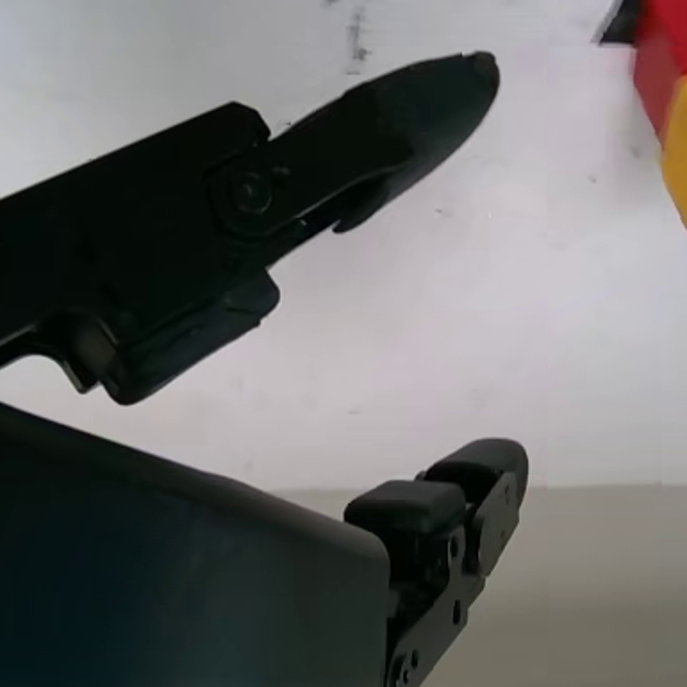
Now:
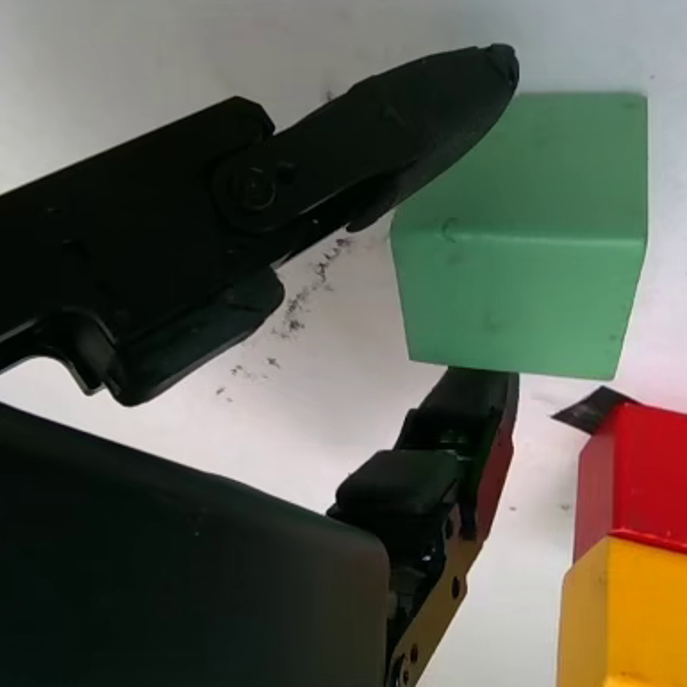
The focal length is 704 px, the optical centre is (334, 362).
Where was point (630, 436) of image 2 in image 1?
[667, 7]
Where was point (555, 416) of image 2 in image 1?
[599, 41]
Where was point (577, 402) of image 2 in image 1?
[613, 14]
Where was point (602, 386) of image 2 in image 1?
out of view
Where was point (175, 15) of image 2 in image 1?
out of view
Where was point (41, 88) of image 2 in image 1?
out of view
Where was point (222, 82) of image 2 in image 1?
out of view
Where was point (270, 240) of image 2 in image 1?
on the gripper
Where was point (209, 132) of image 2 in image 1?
on the gripper
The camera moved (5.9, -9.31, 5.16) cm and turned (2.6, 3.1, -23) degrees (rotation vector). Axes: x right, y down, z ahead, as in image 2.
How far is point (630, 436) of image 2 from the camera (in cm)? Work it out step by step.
Match in image 1: (667, 7)
Lens distortion: small
Without the rotation = (667, 7) rotated by (-2.6, -3.1, 23) degrees = (717, 197)
Disparity in y = 197 - 436 = -239 px
Pixels from centre = 197 - 362 = -165 px
Depth = (focal length × move down - pixels from centre × move ahead) / disparity = (704 × (-9.31) - (-165) × 5.16) / (-239) = (-6554.24 - (-851.4)) / (-239) = -5702.84 / (-239) = 23.9 cm
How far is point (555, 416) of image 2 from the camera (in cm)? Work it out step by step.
Match in image 1: (599, 41)
Lens distortion: small
Without the rotation = (599, 41) rotated by (-2.6, -3.1, 23) degrees = (647, 200)
Disparity in y = 200 - 416 = -216 px
Pixels from centre = 200 - 362 = -162 px
Depth = (focal length × move down - pixels from centre × move ahead) / disparity = (704 × (-9.31) - (-162) × 5.16) / (-216) = (-6554.24 - (-835.92)) / (-216) = -5718.32 / (-216) = 26.5 cm
